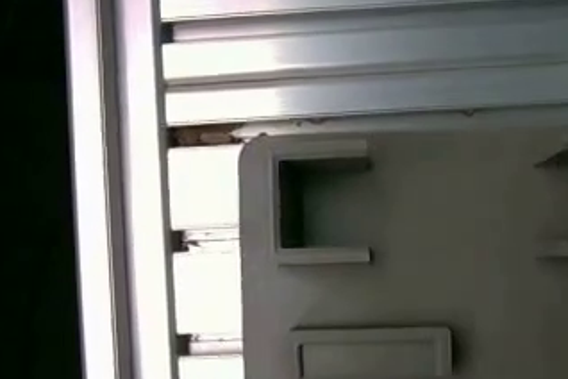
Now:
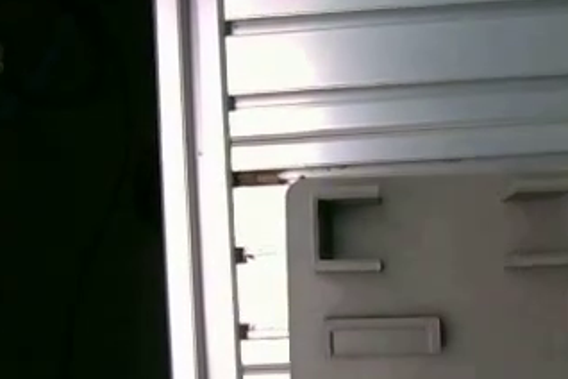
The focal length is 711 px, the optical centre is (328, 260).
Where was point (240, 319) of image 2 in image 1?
[178, 327]
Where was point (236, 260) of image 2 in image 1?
[173, 247]
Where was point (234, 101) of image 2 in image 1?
[170, 30]
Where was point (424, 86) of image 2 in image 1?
[428, 10]
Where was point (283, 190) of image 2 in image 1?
[235, 152]
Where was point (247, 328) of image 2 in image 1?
[188, 339]
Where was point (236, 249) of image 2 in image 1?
[173, 232]
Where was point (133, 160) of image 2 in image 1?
hidden
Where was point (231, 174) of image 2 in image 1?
[165, 130]
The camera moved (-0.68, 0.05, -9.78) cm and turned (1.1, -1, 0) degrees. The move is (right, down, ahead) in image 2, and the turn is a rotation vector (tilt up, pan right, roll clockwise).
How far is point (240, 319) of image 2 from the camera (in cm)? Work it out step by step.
Same point in image 1: (178, 327)
Lens distortion: small
Corrected for the turn = (178, 327) rotated by (-1.1, 1, 0) degrees = (191, 341)
Shift in x = 191 - 240 = -49 px
Pixels from centre = 191 - 328 = -137 px
Depth = (focal length * move right - pixels from centre * move ahead) / shift = (711 * (-0.68) - (-137) * (-9.78)) / (-49) = (-483.48 - 1339.86) / (-49) = -1823.34 / (-49) = 37.2 cm
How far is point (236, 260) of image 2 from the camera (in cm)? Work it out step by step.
Same point in image 1: (173, 247)
Lens distortion: small
Corrected for the turn = (173, 247) rotated by (-1.1, 1, 0) degrees = (186, 261)
Shift in x = 186 - 236 = -50 px
Pixels from centre = 186 - 328 = -142 px
Depth = (focal length * move right - pixels from centre * move ahead) / shift = (711 * (-0.68) - (-142) * (-9.78)) / (-50) = (-483.48 - 1388.76) / (-50) = -1872.24 / (-50) = 37.4 cm
